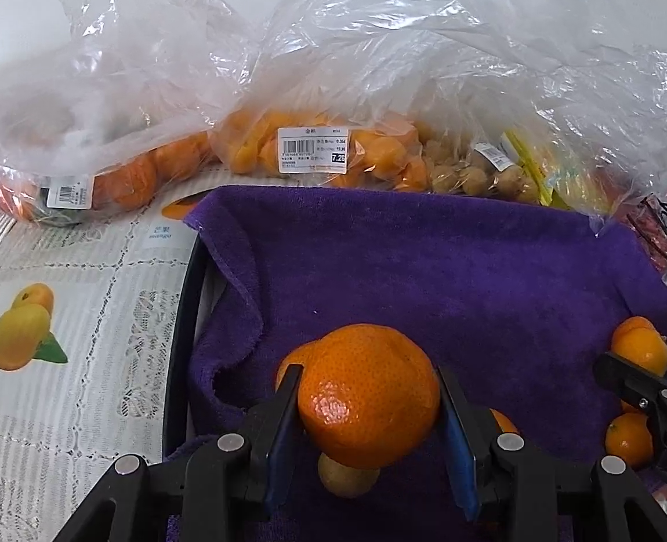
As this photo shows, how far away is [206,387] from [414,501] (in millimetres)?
97

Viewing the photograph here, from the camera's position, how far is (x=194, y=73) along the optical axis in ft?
0.480

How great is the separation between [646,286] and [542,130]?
0.492 feet

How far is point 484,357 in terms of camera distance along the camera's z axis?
0.177 m

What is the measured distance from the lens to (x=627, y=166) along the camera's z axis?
16.6 cm

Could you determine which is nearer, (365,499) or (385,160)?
(365,499)

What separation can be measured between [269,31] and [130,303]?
16.1 centimetres

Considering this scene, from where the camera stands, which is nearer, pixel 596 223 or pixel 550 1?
pixel 550 1

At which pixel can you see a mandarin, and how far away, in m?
[367, 393], 0.086 m

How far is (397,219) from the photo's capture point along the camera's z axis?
22.5 cm

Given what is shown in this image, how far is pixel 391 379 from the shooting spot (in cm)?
8.8

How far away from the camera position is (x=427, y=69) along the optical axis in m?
0.205

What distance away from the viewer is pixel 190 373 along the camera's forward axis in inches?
5.15

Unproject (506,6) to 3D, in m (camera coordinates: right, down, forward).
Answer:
(0.057, -0.094, 0.088)

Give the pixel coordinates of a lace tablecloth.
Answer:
(56, 403)

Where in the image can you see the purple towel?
[433, 276]

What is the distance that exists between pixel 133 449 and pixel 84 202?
162 millimetres

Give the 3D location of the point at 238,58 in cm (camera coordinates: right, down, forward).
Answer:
(-4.8, -10.1, 14.5)

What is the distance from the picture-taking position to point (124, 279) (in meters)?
0.193
